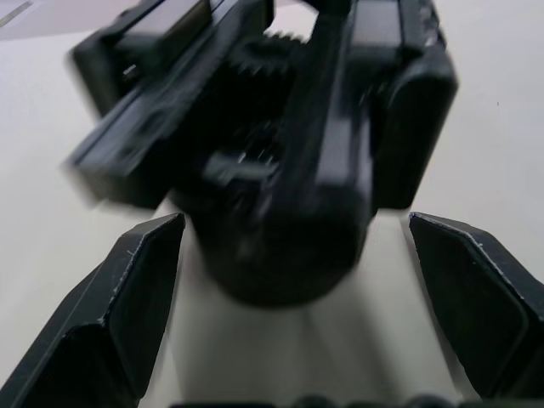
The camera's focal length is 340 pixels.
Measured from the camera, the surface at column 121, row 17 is 69mm away.
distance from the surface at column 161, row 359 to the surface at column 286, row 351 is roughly 32mm
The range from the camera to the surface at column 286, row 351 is 86mm.
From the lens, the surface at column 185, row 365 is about 84mm away.
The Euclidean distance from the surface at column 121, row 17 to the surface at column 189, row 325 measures 75mm.
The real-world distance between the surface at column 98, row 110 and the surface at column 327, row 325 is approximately 76mm.
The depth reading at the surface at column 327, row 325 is 90mm.
